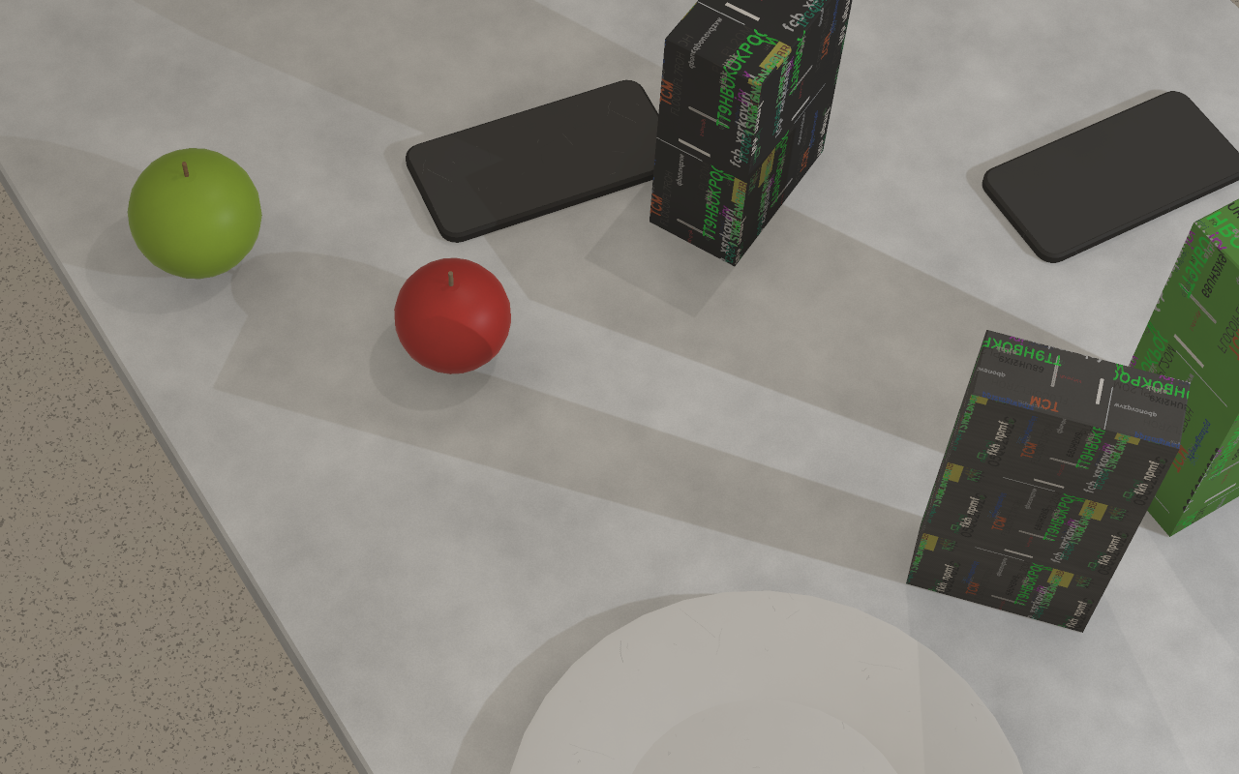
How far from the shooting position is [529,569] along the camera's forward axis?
3.409ft

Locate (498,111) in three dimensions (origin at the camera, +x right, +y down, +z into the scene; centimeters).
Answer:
(-7.3, -16.5, 120.6)

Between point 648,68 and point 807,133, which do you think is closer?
point 807,133

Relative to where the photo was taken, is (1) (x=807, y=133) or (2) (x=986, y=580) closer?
(2) (x=986, y=580)

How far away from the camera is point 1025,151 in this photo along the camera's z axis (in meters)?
1.206

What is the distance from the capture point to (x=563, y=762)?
38.12 inches

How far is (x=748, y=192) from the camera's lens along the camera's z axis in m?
1.098

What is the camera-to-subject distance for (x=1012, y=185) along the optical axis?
118.1 centimetres

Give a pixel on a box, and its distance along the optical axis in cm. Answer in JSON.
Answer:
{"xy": [1045, 479], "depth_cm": 92.8}

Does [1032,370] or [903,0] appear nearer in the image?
[1032,370]

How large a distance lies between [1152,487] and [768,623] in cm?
20.9

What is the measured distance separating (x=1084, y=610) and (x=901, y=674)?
0.327 ft

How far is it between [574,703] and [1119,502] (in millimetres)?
278

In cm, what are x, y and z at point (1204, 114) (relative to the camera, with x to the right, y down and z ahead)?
(35.7, -16.6, 122.8)

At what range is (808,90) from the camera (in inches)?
43.47

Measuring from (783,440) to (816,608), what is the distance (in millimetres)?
111

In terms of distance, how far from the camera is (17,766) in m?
1.649

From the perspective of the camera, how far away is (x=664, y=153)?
3.636 ft
